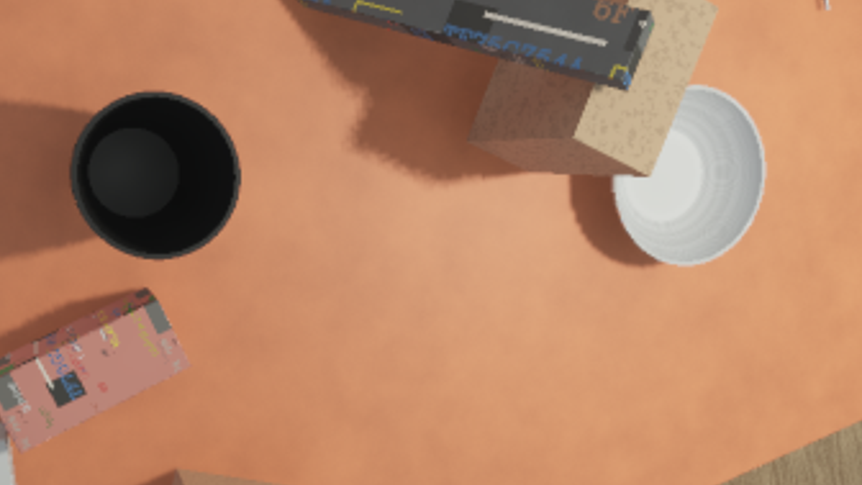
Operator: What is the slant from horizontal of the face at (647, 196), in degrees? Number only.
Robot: 1
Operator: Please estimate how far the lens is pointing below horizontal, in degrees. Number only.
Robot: 67
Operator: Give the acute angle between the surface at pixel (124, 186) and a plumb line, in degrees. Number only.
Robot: 90
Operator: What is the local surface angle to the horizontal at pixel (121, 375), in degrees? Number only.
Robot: 0
